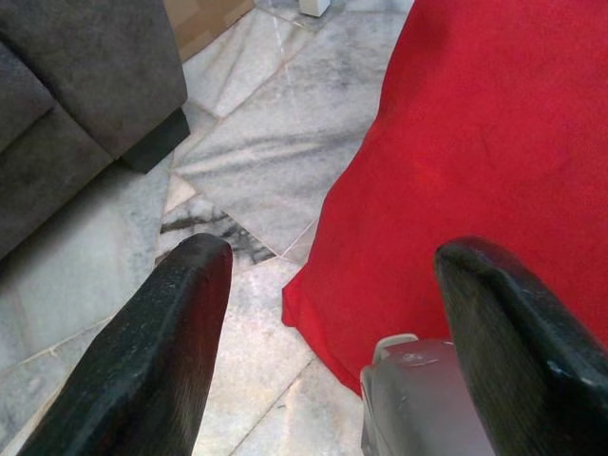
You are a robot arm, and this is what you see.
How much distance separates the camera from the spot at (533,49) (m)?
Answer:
Approximately 0.228 m
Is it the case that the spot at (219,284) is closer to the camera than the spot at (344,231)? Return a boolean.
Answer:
True
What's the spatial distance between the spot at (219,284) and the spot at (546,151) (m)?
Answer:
Approximately 0.236 m
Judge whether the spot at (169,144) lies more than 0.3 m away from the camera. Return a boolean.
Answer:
True
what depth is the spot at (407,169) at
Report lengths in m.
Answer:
Approximately 0.316 m
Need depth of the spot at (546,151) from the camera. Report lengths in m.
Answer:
Approximately 0.240 m
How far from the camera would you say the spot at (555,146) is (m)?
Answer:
Approximately 0.236 m
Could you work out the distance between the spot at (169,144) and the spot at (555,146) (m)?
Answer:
Approximately 0.643 m
